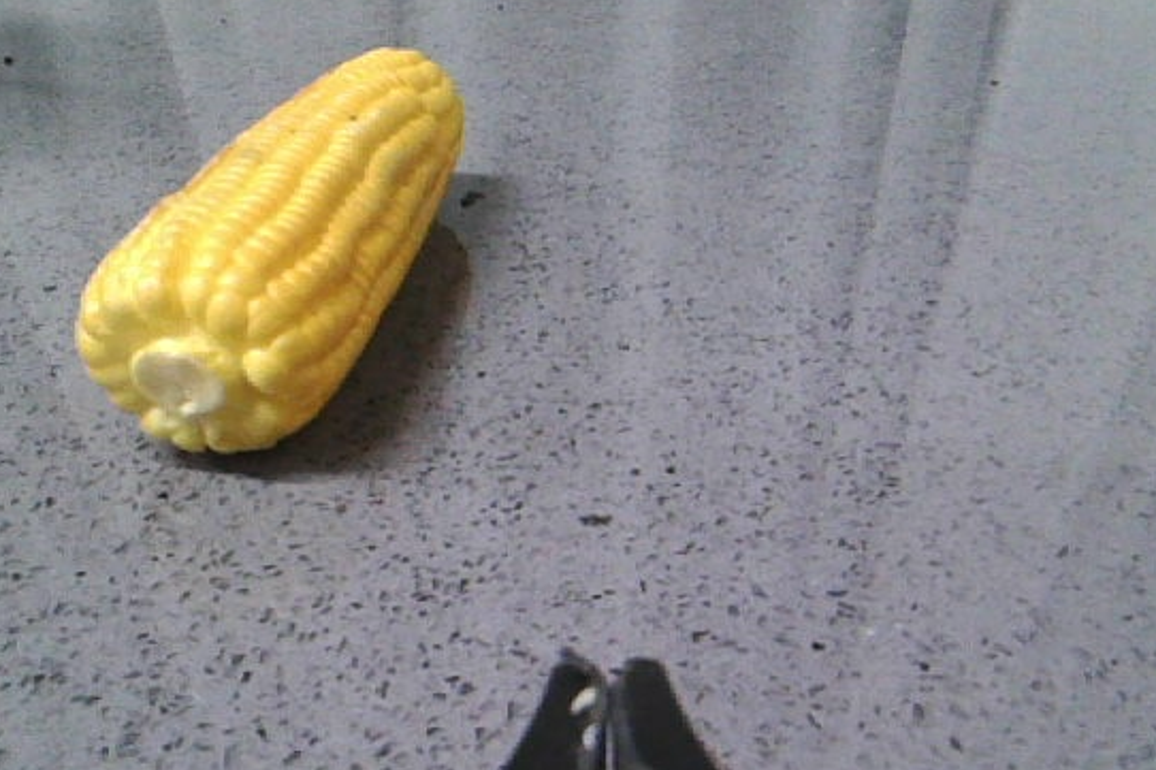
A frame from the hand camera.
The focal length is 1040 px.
Prompt: Does the corn measure less than 5 inches from side to side?
Response: yes

Prompt: How far does the corn lie from the point of view of this shot?
Response: about 7.8 inches

